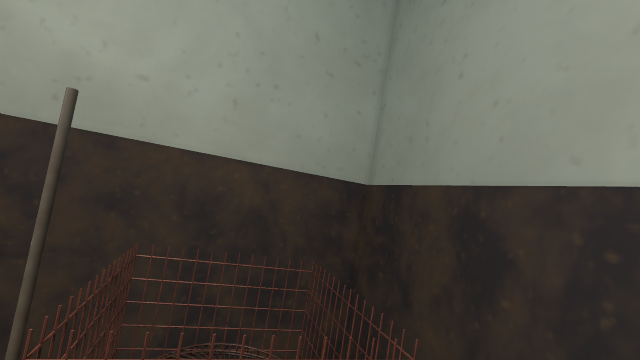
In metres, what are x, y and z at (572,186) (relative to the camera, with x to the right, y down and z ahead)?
(0.492, 0.013, 0.625)

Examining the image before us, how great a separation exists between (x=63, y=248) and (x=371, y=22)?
59.07 inches

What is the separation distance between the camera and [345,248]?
1407 millimetres

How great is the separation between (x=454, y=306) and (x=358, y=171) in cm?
71.9

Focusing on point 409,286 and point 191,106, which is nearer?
point 409,286

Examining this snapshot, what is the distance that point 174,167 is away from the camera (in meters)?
1.191

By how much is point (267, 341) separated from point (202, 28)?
125.6 cm

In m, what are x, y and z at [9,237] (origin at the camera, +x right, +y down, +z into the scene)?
(-0.999, 0.185, 1.033)

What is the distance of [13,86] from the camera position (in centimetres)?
104.4

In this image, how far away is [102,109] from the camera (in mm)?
1123

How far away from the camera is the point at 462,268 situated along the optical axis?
84.6 centimetres

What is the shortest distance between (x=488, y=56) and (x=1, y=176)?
5.033ft

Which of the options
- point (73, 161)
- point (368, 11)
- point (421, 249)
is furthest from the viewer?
point (368, 11)

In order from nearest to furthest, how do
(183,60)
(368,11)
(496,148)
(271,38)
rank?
(496,148) < (183,60) < (271,38) < (368,11)

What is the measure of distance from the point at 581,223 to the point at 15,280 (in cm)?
155.3

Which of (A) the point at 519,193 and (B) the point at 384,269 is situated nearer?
(A) the point at 519,193

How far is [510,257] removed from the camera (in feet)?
2.369

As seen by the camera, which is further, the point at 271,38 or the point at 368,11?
the point at 368,11

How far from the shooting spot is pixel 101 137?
3.666 ft

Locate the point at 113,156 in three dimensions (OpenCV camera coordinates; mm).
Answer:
(-726, -83, 1128)

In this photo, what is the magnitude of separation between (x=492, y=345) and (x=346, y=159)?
877 mm

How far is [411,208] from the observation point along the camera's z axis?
110.4 centimetres

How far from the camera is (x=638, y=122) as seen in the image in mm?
547
